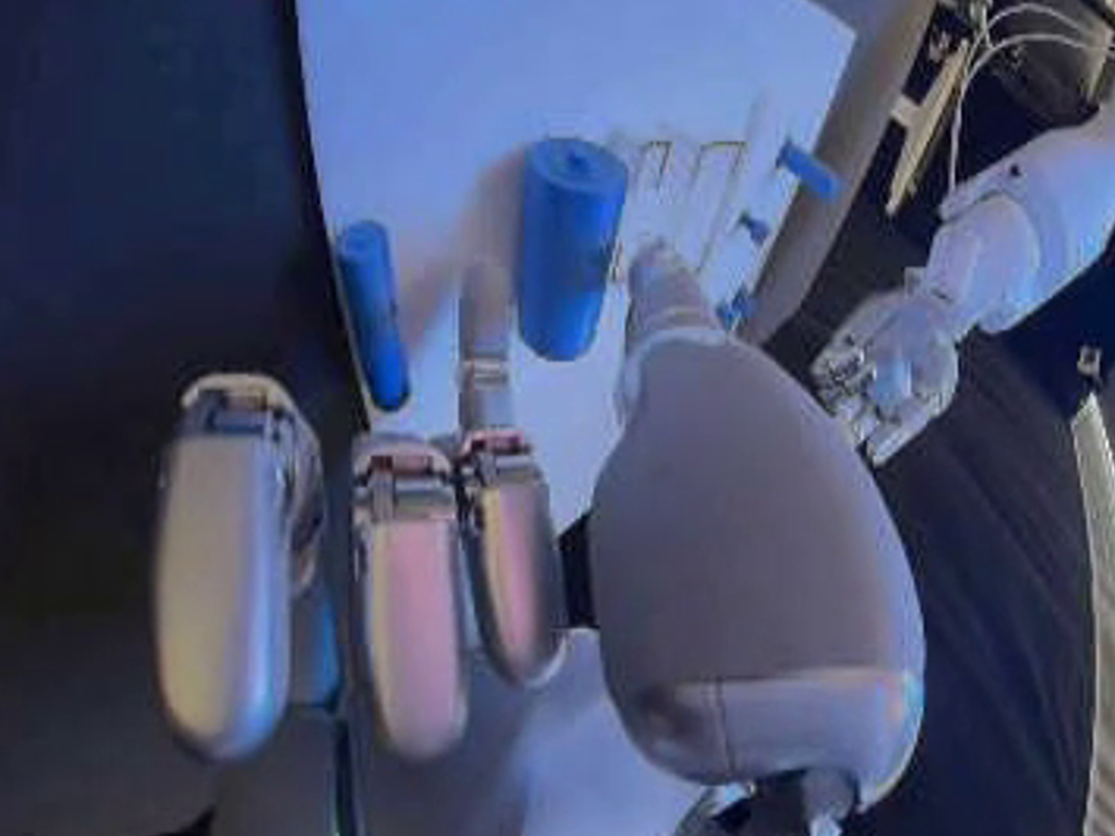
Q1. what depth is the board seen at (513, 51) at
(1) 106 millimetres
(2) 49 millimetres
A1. 1

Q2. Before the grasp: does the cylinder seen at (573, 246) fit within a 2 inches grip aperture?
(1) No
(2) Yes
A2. 2

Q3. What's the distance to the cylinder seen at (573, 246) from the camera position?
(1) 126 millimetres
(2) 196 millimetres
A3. 1

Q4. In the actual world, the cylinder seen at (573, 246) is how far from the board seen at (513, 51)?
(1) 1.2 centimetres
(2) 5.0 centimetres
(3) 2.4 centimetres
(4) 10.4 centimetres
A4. 2

